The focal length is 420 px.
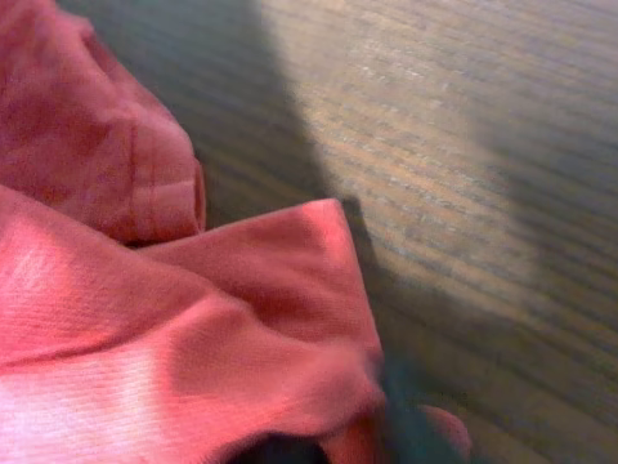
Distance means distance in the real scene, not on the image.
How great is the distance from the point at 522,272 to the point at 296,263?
6.8cm

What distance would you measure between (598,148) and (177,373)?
0.143m

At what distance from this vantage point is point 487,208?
0.128 m

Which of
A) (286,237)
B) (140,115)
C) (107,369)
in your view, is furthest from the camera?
(140,115)

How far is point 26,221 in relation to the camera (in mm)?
123

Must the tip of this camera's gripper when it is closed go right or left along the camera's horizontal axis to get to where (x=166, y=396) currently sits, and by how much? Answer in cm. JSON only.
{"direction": "left", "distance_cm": 4.1}

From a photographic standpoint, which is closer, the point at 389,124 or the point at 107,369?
the point at 107,369

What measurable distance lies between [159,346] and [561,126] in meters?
0.141

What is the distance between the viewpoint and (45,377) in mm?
113

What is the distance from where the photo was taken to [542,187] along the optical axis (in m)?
0.128

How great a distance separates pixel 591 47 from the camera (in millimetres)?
142

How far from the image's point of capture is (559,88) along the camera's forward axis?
139mm

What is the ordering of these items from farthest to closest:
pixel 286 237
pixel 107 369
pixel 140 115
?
1. pixel 140 115
2. pixel 286 237
3. pixel 107 369

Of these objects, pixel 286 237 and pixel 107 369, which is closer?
pixel 107 369

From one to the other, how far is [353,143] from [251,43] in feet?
0.198

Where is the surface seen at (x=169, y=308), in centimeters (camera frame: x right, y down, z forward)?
(-3.7, 2.1, 11.5)

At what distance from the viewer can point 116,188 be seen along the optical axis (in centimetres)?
14.2

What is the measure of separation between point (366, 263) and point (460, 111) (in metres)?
0.063

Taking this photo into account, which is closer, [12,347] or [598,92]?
[12,347]

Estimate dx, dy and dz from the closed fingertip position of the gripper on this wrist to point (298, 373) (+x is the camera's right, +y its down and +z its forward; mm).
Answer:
(-9, -1, 5)

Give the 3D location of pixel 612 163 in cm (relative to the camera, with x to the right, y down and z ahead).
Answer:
(9.8, -2.2, 12.8)

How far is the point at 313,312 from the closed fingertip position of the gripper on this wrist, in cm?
2.9

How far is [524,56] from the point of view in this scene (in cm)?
14.5

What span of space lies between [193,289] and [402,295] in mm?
60

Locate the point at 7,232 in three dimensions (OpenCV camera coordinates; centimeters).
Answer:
(-8.3, 0.0, 12.0)

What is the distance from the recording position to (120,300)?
0.114 m

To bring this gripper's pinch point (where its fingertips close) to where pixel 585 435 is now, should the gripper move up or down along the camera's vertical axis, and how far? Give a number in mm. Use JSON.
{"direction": "down", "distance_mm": 19}
